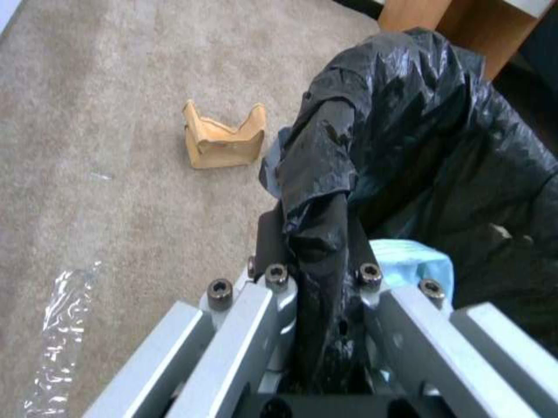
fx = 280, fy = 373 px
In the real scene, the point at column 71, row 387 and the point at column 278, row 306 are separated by 0.37 m, point to point.
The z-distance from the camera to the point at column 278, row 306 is 0.09 m.
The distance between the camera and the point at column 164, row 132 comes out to 0.56 m.
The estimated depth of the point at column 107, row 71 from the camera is 0.58 m.
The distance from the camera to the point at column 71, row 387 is 0.33 m.
